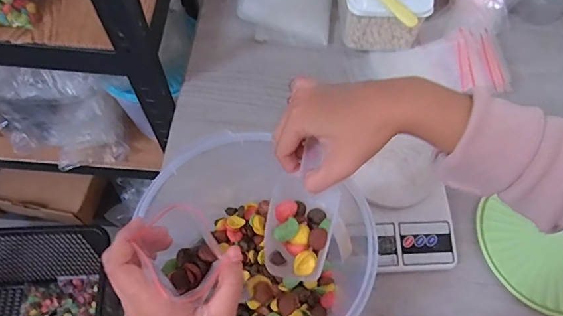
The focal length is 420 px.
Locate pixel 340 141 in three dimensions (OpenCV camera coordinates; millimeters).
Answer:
(43, -12, 305)

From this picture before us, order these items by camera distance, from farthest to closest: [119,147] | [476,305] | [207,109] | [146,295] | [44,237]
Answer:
1. [44,237]
2. [119,147]
3. [207,109]
4. [476,305]
5. [146,295]

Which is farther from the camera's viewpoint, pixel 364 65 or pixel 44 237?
pixel 44 237

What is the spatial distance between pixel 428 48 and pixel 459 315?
42.1cm

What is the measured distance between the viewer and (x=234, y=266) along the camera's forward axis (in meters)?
0.282

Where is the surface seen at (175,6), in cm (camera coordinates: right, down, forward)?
(-20.0, -28.6, 82.8)

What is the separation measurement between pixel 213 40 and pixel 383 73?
0.280 meters

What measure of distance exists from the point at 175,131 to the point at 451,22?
497mm

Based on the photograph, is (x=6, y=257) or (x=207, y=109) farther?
(x=6, y=257)

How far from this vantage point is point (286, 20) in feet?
2.357

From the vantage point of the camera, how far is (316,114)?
12.22 inches

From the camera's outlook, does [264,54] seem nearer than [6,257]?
Yes

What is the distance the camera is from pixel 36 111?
868 millimetres

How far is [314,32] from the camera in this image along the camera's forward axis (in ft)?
2.348

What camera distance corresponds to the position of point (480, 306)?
51.6 centimetres

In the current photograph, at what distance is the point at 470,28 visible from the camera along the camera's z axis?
689 millimetres

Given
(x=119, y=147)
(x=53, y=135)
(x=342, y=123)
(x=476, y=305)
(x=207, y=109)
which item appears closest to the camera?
(x=342, y=123)

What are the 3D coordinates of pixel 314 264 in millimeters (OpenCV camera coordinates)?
(27, 85, 326)

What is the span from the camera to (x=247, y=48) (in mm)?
694

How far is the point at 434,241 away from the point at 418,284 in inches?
2.37

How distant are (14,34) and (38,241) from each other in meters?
0.742

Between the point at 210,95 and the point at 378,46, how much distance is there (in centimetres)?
28.0

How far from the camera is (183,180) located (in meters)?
0.554
